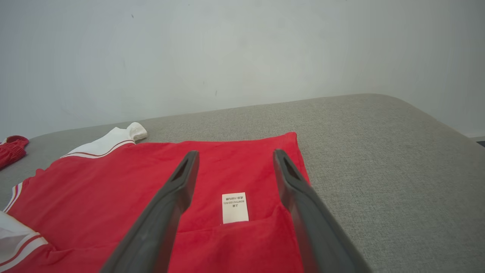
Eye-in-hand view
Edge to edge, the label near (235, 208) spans 2.5 cm.
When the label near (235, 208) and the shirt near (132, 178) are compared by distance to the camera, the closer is the label.
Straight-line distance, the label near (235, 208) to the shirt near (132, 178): 16.2 cm.
